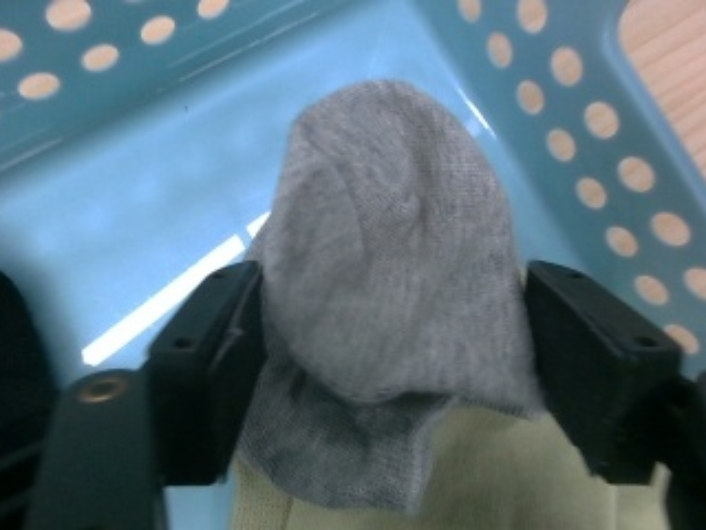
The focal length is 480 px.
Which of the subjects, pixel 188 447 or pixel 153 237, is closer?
pixel 188 447

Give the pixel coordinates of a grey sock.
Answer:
(391, 274)

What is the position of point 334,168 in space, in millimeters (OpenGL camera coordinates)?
(-4, 20, -99)

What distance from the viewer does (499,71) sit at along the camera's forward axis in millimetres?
131

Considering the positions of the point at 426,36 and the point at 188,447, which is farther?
the point at 426,36

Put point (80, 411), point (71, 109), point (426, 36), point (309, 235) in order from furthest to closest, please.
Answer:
point (426, 36), point (71, 109), point (309, 235), point (80, 411)

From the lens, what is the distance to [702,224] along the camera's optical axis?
10.4 centimetres

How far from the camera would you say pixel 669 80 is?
158mm

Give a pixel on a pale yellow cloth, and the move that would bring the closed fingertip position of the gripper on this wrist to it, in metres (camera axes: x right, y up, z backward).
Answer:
(495, 473), offset (0.028, -0.046, -0.008)

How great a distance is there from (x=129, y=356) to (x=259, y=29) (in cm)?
9.6

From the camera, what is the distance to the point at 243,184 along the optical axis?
5.23 inches

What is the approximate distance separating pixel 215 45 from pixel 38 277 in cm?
7.7

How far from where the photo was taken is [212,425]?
0.228ft

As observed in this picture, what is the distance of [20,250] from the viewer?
0.402ft

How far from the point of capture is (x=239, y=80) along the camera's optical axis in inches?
5.35

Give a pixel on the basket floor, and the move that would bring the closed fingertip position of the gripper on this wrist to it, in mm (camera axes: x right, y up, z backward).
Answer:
(133, 221), offset (-67, 19, -14)

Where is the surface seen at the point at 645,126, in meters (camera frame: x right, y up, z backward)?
(0.063, 0.030, -0.103)

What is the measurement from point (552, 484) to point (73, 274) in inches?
5.25

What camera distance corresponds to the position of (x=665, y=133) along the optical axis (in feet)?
0.33

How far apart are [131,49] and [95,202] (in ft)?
0.13
